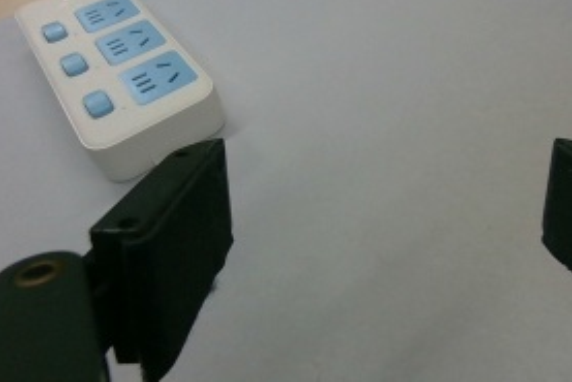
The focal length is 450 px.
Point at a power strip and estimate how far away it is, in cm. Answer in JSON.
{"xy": [133, 87], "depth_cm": 23.9}
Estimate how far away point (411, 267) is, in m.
0.198
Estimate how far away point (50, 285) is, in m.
0.061
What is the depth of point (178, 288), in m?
0.075
